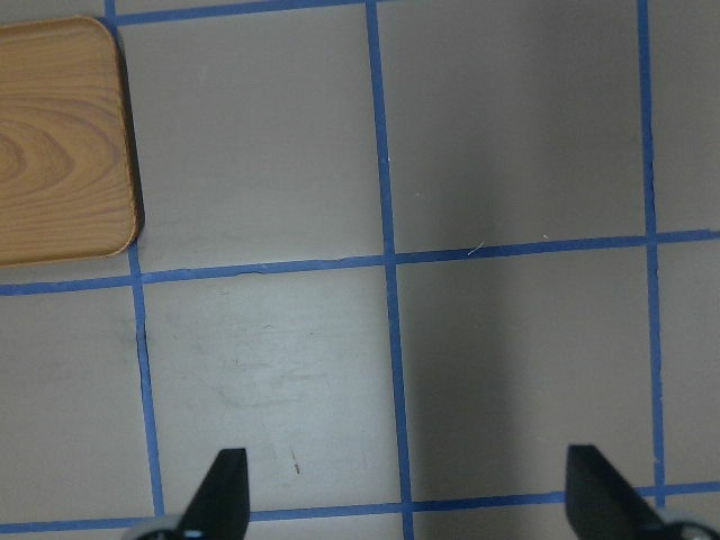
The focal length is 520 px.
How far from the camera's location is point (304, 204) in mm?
486

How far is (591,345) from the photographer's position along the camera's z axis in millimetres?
487

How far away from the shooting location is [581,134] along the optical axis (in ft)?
1.558

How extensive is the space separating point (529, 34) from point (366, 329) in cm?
30.8

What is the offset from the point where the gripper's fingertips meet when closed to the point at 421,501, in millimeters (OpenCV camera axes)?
(42, 165, 340)

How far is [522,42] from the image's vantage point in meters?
0.471

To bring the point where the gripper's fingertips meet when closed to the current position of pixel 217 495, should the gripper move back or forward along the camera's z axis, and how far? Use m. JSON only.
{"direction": "back", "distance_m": 0.041}

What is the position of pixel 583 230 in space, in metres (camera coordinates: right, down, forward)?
(0.201, -0.036, 0.480)

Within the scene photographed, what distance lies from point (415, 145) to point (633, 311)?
0.254 meters

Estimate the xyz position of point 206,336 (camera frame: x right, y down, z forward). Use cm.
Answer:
(-15.1, 6.5, 49.6)

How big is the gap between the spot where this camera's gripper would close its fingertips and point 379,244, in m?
0.336

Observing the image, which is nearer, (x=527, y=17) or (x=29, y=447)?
(x=527, y=17)

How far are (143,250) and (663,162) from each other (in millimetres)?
489

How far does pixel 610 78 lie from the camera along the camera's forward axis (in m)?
0.471

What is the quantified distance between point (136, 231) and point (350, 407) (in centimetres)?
26.2

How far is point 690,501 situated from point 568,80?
0.413 meters

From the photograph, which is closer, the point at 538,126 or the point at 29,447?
the point at 538,126

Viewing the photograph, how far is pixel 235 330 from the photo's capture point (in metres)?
0.495

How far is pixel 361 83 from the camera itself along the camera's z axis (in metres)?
0.478

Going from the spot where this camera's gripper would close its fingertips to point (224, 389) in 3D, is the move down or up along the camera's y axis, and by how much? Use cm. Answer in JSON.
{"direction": "down", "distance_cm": 5.7}

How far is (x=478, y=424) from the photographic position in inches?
19.46

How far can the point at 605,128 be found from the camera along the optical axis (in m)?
0.474

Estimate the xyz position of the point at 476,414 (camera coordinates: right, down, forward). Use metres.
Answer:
(0.106, 0.138, 0.494)

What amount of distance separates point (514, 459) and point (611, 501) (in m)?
0.406
